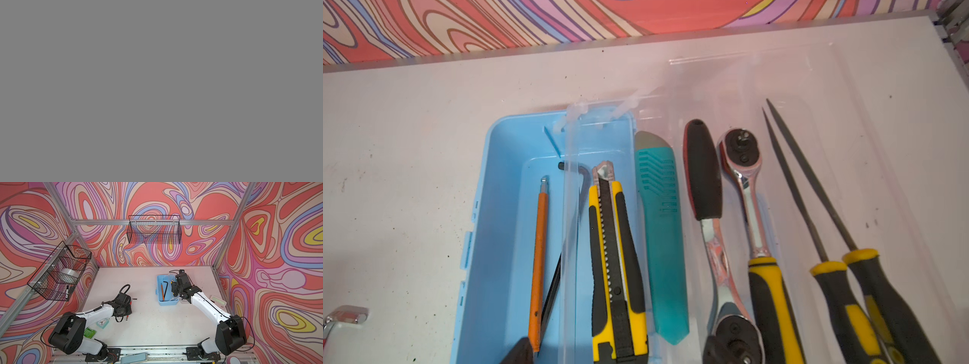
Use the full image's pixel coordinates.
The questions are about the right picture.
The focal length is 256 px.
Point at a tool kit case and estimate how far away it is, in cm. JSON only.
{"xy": [499, 214], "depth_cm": 27.6}
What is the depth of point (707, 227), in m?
0.162
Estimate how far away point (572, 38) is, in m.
0.423
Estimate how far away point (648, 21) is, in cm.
39.3
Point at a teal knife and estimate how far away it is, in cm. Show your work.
Position in the image: (661, 235)
Edges: (645, 239), (682, 235)
Span in pixels = √((682 - 645)² + (239 - 235)²) = 37 px
Actual span ≈ 2.8 cm
Depth = focal length · actual span / span in pixels = 256 · 2.8 / 37 = 19.4 cm
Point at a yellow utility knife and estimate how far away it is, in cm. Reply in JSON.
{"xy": [617, 279], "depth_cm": 18.7}
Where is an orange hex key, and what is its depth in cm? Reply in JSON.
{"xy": [538, 254], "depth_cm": 28.2}
